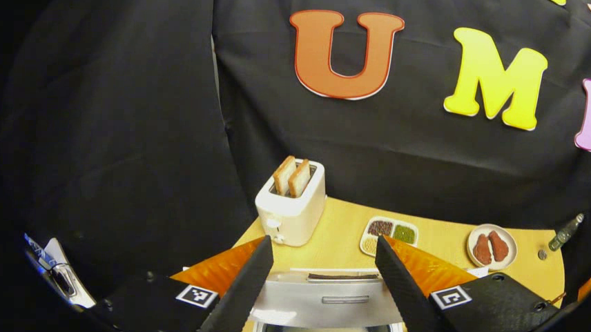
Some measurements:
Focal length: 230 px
I want to know how far the surface at <180, 44> is from the camera. I need it in cm. Roughly is fine. Write numbers in words.
forty-seven centimetres

Give the depth of the surface at <291, 67> relative to the camera. I need it in cm. Roughly is fine. Write numbers in words.
fifty-seven centimetres

Along the viewing direction, how far away is the surface at <243, 12>? I need it in cm. Roughly is fine. Write numbers in words.
forty-nine centimetres

I need to know which is nearer the camera, the surface at <457, 34> or the surface at <209, 195>.
the surface at <457, 34>

The surface at <429, 144> — depth? I need it in cm. Roughly is fine. Write numbers in words.
fifty-three centimetres

Camera distance of the surface at <440, 216>? I need it in cm. Roughly is fine. Write numbers in words.
sixty-two centimetres

Distance, the surface at <291, 67> to the surface at <180, 44>? I need it in cm. Roughly is fine. Write numbers in words.
thirty-four centimetres

What is the distance between the surface at <209, 195> and the surface at <429, 144>, measured point to point? I need it in cm. Roughly is fine. Write numbers in words.
seventy-four centimetres

